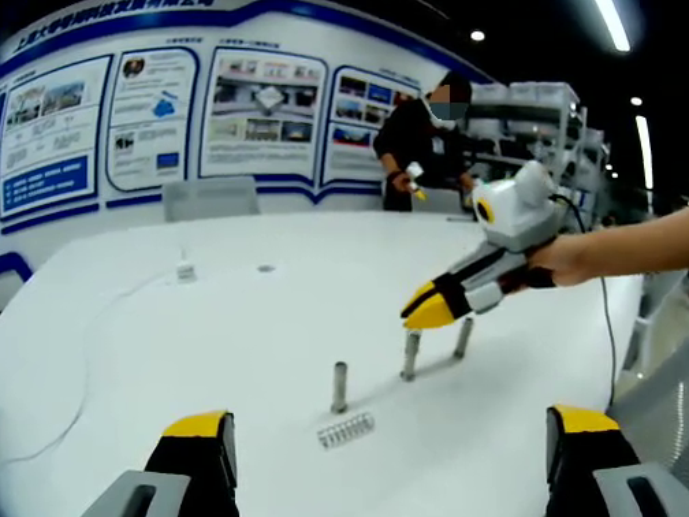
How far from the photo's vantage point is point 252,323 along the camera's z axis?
1.300ft

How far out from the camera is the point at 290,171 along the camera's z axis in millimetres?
2260

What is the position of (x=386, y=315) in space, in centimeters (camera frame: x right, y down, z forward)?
(6.5, 9.0, 44.8)

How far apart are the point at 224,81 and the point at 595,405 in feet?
8.05

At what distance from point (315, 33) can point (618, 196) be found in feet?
16.02

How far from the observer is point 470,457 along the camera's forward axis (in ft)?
0.65

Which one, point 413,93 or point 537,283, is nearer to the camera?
point 537,283

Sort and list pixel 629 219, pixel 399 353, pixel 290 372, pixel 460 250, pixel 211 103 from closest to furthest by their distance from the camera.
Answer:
1. pixel 290 372
2. pixel 399 353
3. pixel 460 250
4. pixel 211 103
5. pixel 629 219

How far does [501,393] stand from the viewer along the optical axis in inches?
10.85

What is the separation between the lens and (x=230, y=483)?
66 mm

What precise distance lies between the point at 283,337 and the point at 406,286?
0.925ft

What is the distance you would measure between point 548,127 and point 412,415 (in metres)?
3.42

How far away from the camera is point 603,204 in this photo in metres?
3.26

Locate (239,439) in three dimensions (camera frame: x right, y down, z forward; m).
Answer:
(-0.100, 0.158, 0.211)

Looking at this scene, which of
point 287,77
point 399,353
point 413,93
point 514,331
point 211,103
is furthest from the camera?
point 413,93

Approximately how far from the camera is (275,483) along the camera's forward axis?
0.17 metres

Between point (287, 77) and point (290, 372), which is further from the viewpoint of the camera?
point (287, 77)

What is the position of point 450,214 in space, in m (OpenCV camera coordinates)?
(0.636, -0.277, 1.662)

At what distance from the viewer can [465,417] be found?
0.24 meters

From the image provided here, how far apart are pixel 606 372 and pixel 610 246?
253 millimetres

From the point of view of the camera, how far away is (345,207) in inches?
103.07

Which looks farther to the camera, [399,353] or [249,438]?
[399,353]

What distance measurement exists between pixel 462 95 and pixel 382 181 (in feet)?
4.58
